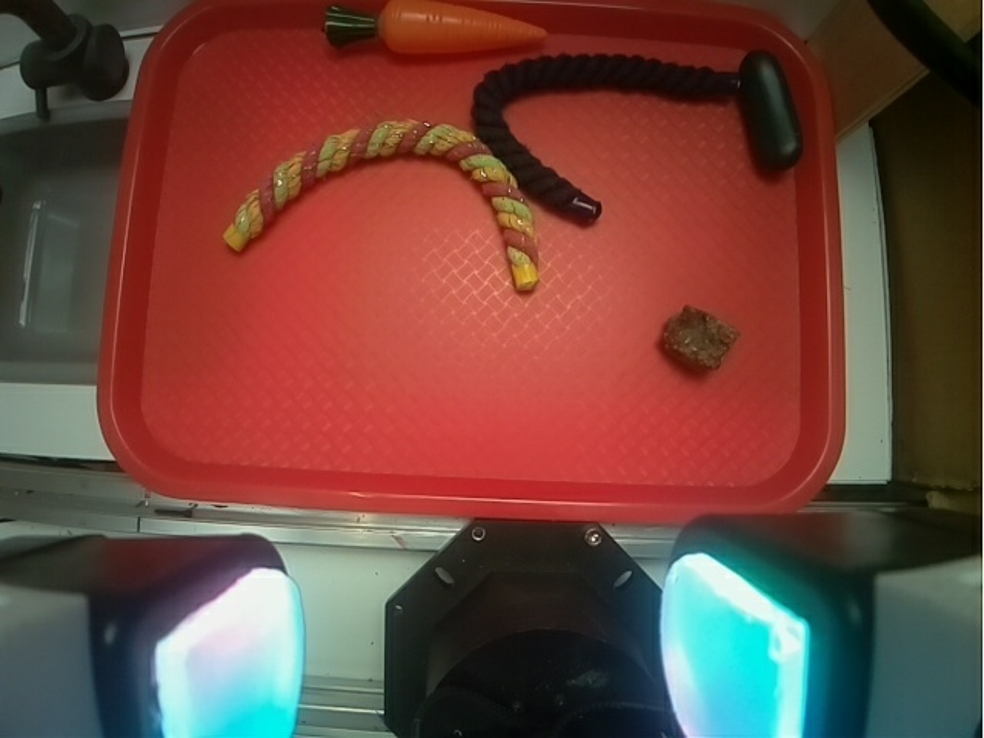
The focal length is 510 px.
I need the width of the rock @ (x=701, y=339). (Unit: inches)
1.3 inches
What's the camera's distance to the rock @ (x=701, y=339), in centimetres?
26.4 centimetres
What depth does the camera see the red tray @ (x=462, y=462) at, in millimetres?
281 millimetres
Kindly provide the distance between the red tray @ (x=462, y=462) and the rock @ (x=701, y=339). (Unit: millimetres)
144 millimetres
